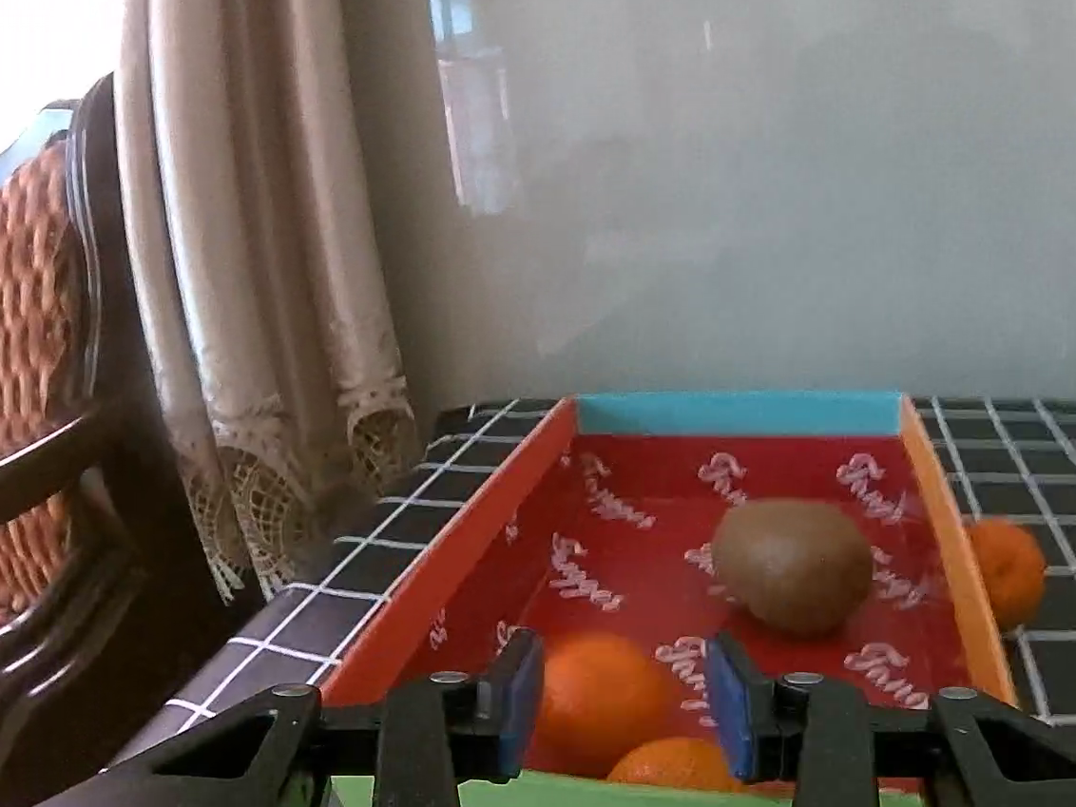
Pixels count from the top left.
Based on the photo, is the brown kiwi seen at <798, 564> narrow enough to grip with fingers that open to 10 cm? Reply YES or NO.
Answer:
YES
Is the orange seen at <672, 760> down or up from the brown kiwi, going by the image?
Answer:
down
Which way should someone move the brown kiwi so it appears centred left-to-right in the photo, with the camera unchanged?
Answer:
left
